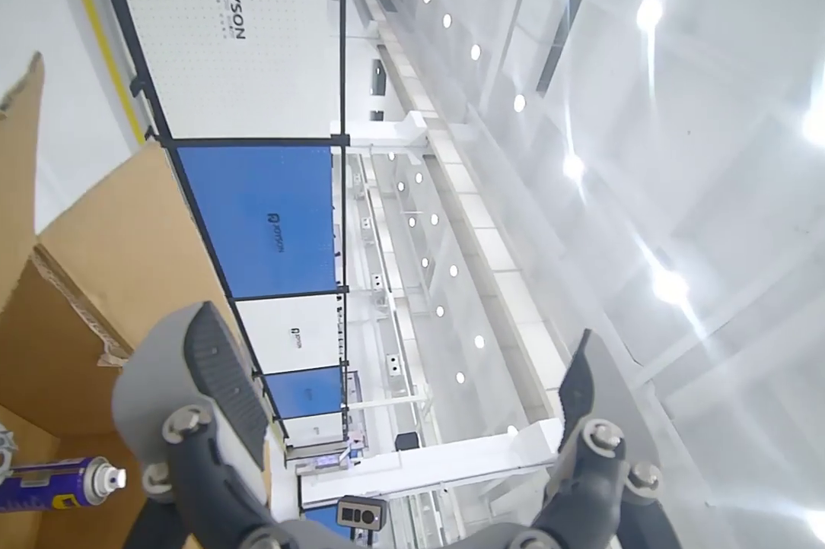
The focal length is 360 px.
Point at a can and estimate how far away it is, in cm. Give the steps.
Pixel: (71, 482)
Edge pixels: (54, 462), (59, 508)
Apparent size = sqrt((59 - 54)^2 + (508 - 462)^2) = 46 px
Physical size: about 4.1 cm
Depth = focal length * physical size / apparent size = 360 * 4.1 / 46 = 32.1 cm
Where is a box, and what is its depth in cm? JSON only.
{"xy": [20, 326], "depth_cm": 24.3}
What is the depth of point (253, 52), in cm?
181.7
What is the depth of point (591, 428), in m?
0.086
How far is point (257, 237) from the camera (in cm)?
269.8
